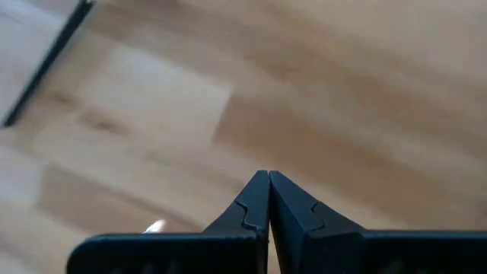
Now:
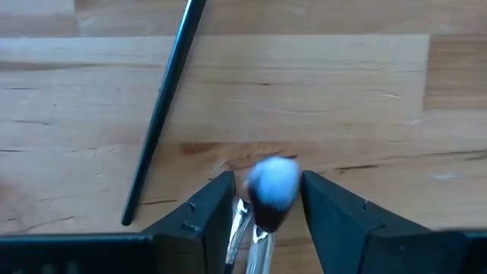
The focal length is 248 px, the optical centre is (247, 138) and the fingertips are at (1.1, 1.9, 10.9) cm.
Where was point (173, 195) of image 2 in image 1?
[41, 122]
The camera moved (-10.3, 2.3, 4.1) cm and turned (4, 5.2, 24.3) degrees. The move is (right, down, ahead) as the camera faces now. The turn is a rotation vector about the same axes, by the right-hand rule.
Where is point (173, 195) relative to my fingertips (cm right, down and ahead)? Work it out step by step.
Match in image 1: (41, 122)
Lens distortion: small
Without the rotation = (41, 122) rotated by (-4, -5.2, -24.3) degrees = (15, 238)
Shift in x = 15 − 173 = -158 px
Pixels from centre = 15 − 247 = -232 px
Depth = (focal length × move right − pixels from centre × move ahead) ÷ shift = (248 × (-10.3) − (-232) × 4.1) ÷ (-158) = (-2554.4 − (-951.2)) ÷ (-158) = -1603.2 ÷ (-158) = 10.1 cm
Right of the camera = (x − centre x) × depth ÷ focal length = (173 − 247) × 10.1 ÷ 248 = -3.0 cm
Down from the camera = (y − centre y) × depth ÷ focal length = (195 − 138) × 10.1 ÷ 248 = 2.3 cm
From the fingertips = (right, down, depth) − fingertips = (-3.0, 2.3, 10.1) − (1.1, 1.9, 10.9) = (-4.1, 0.4, -0.8) cm
Between the fingers? maybe
